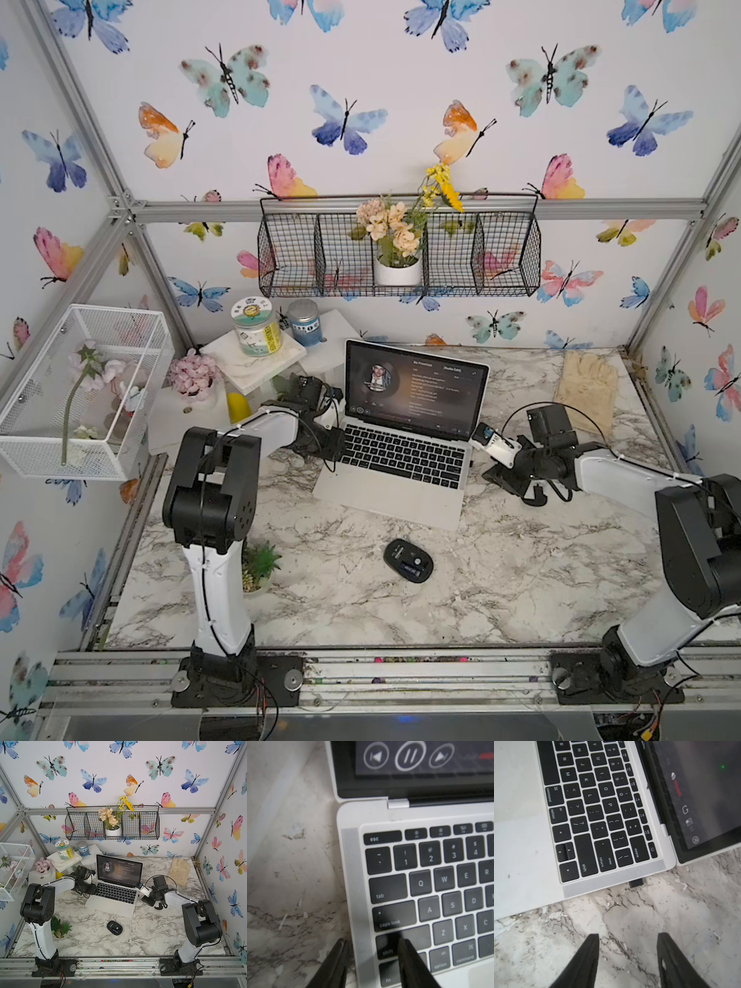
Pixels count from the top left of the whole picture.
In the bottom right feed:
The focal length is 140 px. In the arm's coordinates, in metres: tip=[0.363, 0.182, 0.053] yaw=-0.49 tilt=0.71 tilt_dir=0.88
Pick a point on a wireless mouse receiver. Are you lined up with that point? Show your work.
Wireless mouse receiver: pixel (637, 882)
Spot straight below the gripper: (618, 929)
Gap right in the picture ≈ 0.017 m
Gap up in the picture ≈ 0.042 m
Picture right, in the arm's axes = (cos(yaw), sin(yaw)) = (cos(-0.49), sin(-0.49)) = (0.882, -0.471)
Picture up, in the arm's axes = (-sin(yaw), cos(yaw)) = (0.471, 0.882)
Move = gap right × picture right + gap up × picture up = 0.017 × (0.882, -0.471) + 0.042 × (0.471, 0.882) = (0.035, 0.029) m
New position = tip + move = (0.363, 0.182) + (0.035, 0.029) = (0.398, 0.211) m
Length of the move = √(0.035² + 0.029²) = 0.045 m
Lined up (within 0.02 m)? 0.045 ≥ 0.02, so no
